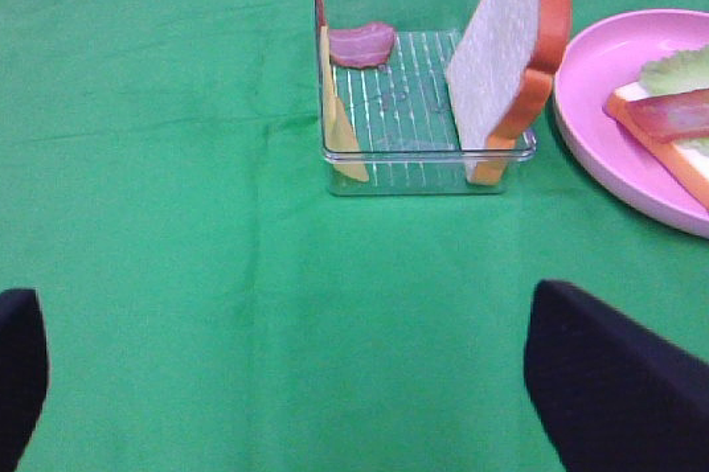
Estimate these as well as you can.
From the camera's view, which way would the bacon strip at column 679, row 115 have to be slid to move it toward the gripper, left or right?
left
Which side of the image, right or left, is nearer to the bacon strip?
right
